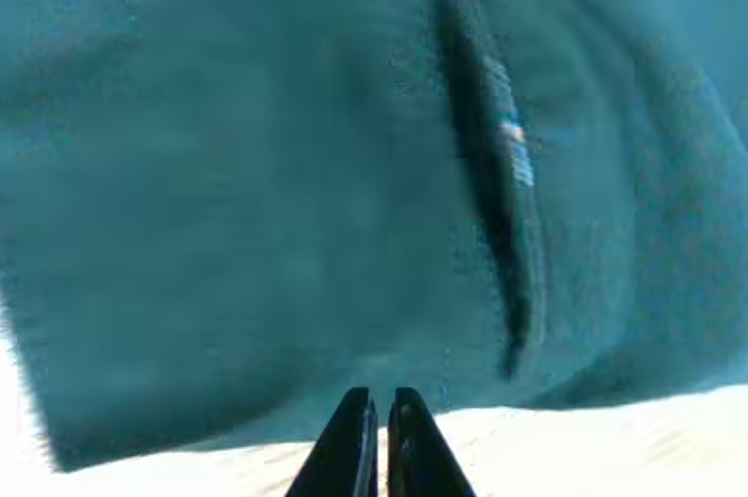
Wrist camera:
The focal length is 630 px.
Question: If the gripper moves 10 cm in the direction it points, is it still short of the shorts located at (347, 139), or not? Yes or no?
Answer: no

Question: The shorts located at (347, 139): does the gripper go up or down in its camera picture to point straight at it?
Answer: up

